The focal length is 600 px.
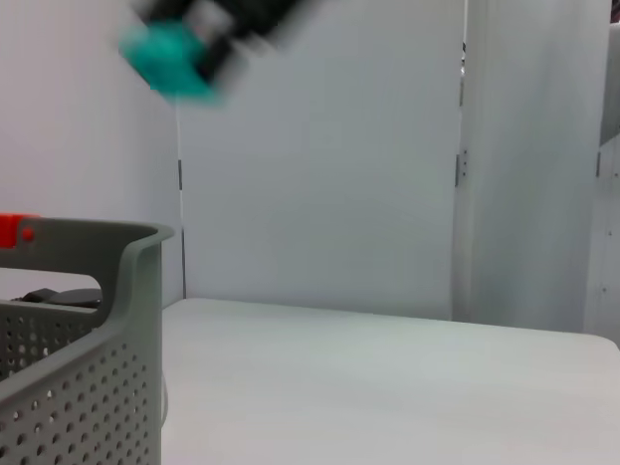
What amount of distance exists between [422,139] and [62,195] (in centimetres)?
45.3

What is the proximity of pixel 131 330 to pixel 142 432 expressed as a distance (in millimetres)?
66

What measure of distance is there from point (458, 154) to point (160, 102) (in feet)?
1.34

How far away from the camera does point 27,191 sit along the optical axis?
0.60m

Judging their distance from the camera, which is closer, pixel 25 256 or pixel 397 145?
pixel 25 256

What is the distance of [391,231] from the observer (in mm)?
841

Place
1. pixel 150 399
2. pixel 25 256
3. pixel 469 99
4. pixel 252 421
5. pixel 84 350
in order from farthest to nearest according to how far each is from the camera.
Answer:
1. pixel 469 99
2. pixel 252 421
3. pixel 25 256
4. pixel 150 399
5. pixel 84 350

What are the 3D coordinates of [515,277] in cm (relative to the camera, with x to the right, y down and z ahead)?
(27.7, 6.1, 82.8)

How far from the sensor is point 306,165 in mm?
847

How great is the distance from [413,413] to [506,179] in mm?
390

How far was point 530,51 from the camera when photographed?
2.586 feet

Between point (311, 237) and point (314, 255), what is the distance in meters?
0.03

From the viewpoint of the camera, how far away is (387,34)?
79.7cm

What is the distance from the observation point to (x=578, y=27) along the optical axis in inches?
35.30

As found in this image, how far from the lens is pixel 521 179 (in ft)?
2.65

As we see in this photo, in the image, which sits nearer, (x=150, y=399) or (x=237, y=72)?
(x=150, y=399)

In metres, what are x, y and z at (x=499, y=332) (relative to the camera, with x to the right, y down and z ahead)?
(0.234, 0.123, 0.757)

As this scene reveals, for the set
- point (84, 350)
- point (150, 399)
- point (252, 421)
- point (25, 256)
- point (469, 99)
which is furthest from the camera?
point (469, 99)

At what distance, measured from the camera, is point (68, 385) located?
0.27 m

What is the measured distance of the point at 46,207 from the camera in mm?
622

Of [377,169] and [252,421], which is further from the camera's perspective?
[377,169]

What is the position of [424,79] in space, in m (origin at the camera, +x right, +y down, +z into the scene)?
(0.149, -0.200, 0.799)

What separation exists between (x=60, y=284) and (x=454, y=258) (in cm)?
50.2
